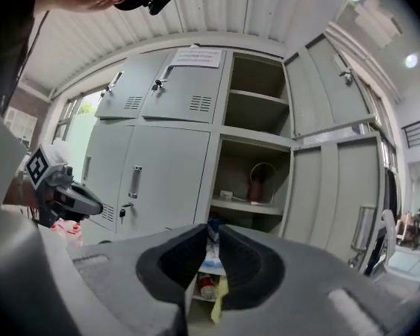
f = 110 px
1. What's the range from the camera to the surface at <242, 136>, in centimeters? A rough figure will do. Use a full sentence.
In this image, the depth of the surface at <242, 136> is roughly 34 centimeters.
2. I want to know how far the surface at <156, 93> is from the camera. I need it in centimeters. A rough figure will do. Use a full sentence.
The distance from the camera to the surface at <156, 93> is 37 centimeters.
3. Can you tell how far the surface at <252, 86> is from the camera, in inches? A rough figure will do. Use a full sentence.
Along the camera's viewing axis, the surface at <252, 86> is 23 inches out.
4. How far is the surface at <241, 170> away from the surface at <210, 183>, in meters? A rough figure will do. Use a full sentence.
The direct distance between the surface at <241, 170> and the surface at <210, 183> works out to 0.47 meters.
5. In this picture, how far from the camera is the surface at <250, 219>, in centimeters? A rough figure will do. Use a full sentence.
The distance from the camera to the surface at <250, 219> is 69 centimeters.
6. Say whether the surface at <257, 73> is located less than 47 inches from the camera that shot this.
Yes
